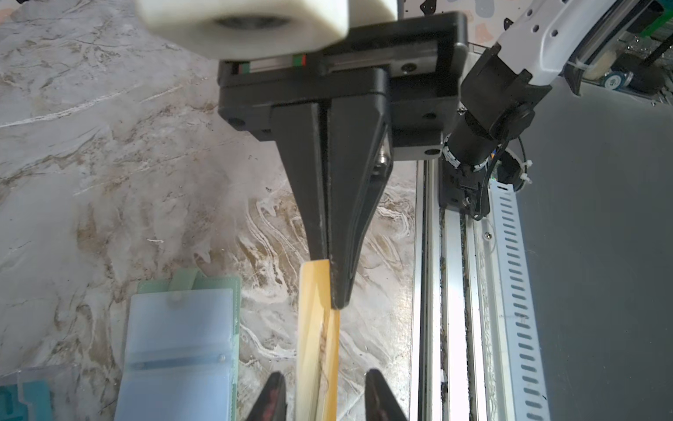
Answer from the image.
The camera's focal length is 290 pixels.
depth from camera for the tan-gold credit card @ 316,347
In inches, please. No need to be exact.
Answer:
4 in
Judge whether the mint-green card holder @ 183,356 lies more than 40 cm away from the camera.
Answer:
No
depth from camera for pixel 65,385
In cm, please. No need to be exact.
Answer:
25 cm
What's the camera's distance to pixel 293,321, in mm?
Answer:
312 mm
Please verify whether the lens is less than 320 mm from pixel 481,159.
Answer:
No
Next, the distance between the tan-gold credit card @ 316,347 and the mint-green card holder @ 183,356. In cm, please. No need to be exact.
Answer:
23 cm
